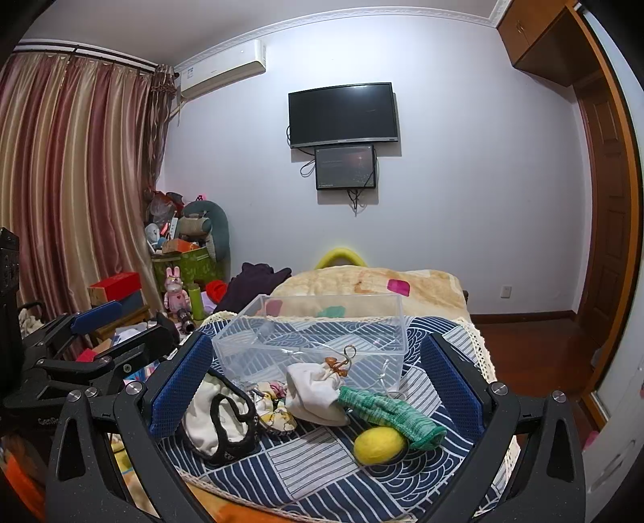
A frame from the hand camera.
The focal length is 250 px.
When the spot at pixel (203, 416) and the spot at pixel (244, 80) are compared by camera distance, the farther is the spot at pixel (244, 80).
When the spot at pixel (163, 230) and the spot at pixel (389, 181) are compared by camera distance, the farther is the spot at pixel (163, 230).
When the spot at pixel (270, 320) and the spot at pixel (179, 304) are compared by camera distance, the farther is the spot at pixel (179, 304).
A straight line from the spot at pixel (272, 246) to the spot at pixel (389, 181) would be 95 cm long.
The distance of the spot at pixel (270, 320) from the spot at pixel (163, 230) is about 176 cm.
Along the camera's viewing axis, the spot at pixel (272, 246) is 184 cm out.
The distance separating the spot at pixel (244, 80) and the spot at pixel (179, 304) is roughly 175 cm.
